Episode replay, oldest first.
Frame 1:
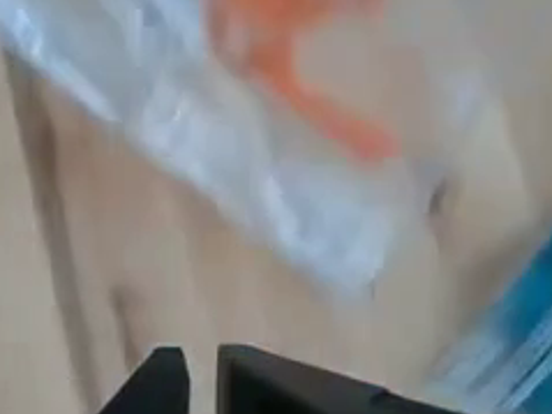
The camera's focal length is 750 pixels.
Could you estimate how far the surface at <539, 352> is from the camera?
Approximately 0.232 m.
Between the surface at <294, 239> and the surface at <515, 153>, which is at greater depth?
The surface at <515, 153>, by depth.
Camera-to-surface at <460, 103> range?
0.291 m or so.
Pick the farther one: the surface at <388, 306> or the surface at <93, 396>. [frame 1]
The surface at <388, 306> is farther.
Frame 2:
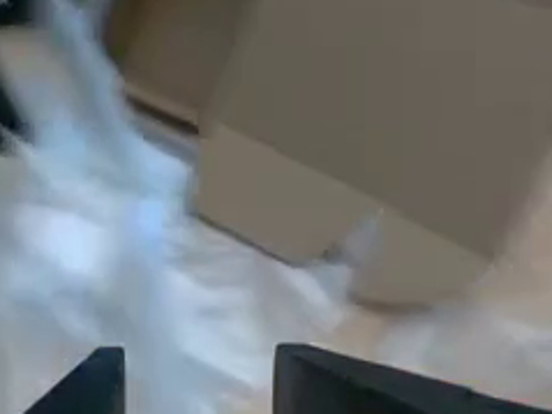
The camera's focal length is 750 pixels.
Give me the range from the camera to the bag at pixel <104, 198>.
Looks like 0.365 m.
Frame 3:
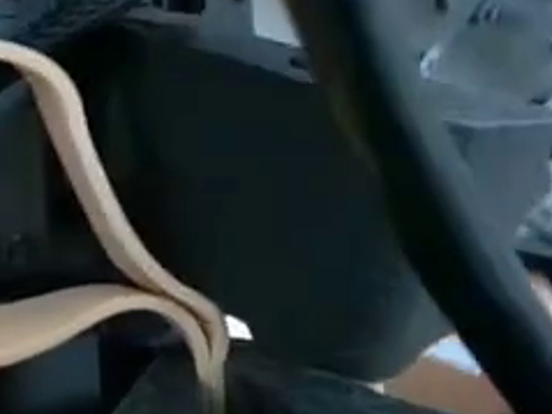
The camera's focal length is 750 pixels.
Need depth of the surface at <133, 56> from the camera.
About 0.114 m from the camera.
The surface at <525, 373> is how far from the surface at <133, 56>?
Roughly 0.072 m in a straight line.
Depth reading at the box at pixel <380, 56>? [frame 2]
I'd estimate 0.349 m.
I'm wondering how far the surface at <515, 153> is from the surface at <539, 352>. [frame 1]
0.087 m or so.
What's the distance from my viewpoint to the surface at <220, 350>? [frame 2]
Looks like 0.298 m.
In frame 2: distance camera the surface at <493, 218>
Roughly 0.335 m from the viewpoint.
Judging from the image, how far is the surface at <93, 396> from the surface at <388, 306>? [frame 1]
approx 0.102 m
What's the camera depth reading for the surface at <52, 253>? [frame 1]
It's roughly 0.217 m from the lens.
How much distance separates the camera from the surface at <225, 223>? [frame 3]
Close to 0.114 m.
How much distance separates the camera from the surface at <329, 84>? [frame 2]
Somewhere near 0.357 m.
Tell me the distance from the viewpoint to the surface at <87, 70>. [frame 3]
Roughly 0.119 m from the viewpoint.
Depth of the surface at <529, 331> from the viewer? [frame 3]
It's 0.073 m away.
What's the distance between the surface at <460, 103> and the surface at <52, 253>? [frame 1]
Straight line: 0.160 m.
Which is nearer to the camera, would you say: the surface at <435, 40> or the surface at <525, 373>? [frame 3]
That would be the surface at <525, 373>.
